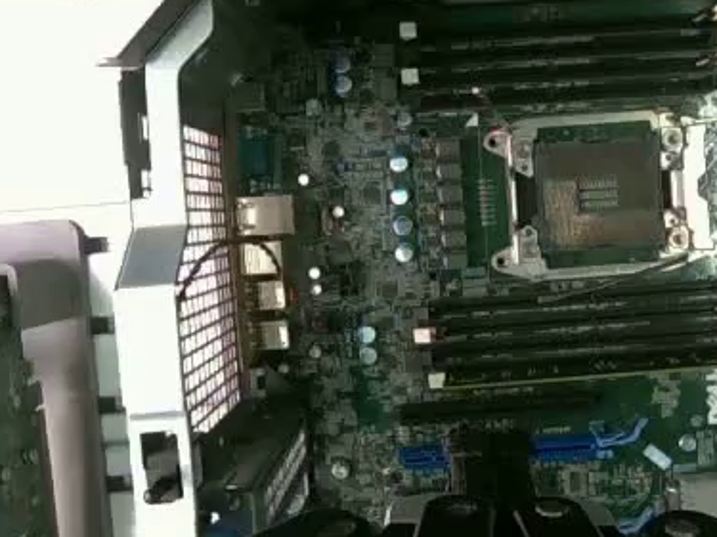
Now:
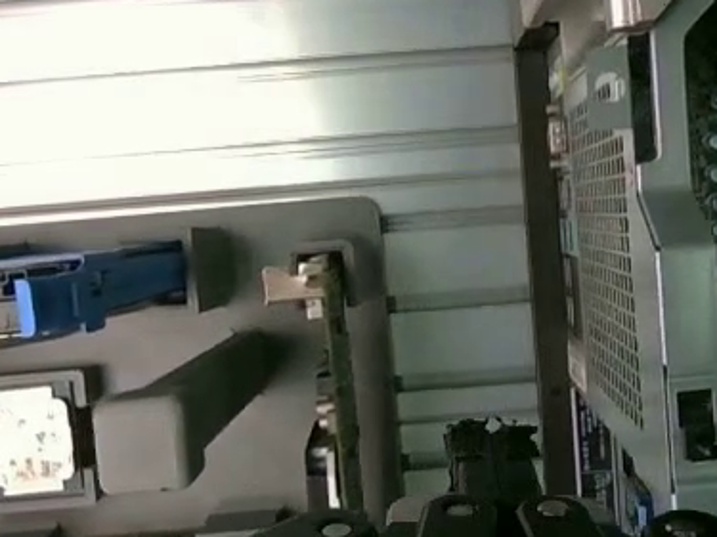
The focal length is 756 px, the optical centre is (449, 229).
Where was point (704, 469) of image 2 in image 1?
[161, 511]
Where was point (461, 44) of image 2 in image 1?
hidden
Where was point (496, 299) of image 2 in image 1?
hidden
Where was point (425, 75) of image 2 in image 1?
hidden
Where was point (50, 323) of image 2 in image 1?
out of view
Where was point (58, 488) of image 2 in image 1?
out of view
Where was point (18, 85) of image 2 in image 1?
out of view
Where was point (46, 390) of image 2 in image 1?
out of view
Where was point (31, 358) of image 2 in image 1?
out of view
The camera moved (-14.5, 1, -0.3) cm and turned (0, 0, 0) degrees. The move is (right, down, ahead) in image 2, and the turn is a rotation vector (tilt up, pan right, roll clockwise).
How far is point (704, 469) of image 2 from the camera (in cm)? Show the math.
Match in image 1: (161, 511)
Lens distortion: small
Without the rotation = (161, 511) rotated by (0, 0, 0) degrees = (161, 511)
Shift in x = 161 - 704 = -543 px
Pixels from centre = 161 - 449 = -288 px
Depth = (focal length * move right - pixels from centre * move ahead) / shift = (756 * (-14.5) - (-288) * (-0.3)) / (-543) = (-10962 - 86.4) / (-543) = -11048.4 / (-543) = 20.3 cm
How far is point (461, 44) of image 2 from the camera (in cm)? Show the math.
Match in image 1: hidden, so can't triangulate
Depth by eye: about 36.4 cm
